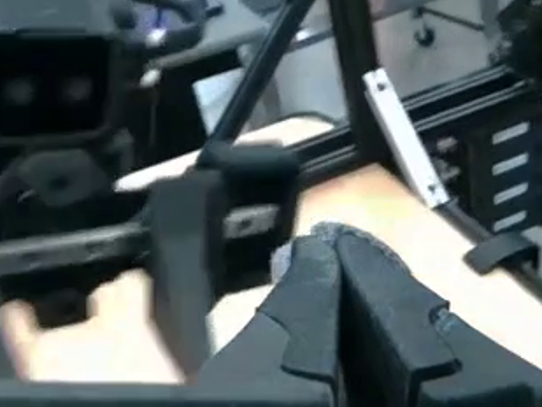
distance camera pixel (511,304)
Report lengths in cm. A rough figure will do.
43 cm

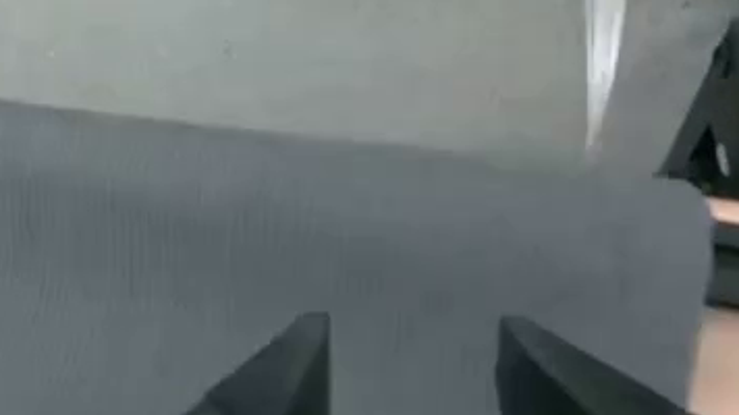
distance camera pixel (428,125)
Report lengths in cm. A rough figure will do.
115 cm

